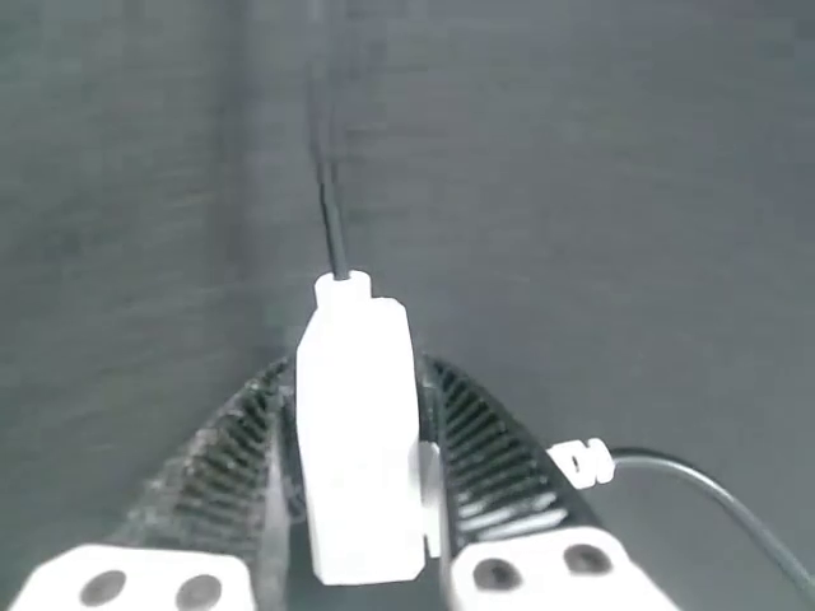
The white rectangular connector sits 11.3 centimetres from the camera.
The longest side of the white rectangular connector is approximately 6.6 centimetres.
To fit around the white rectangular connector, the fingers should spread 2.4 centimetres.
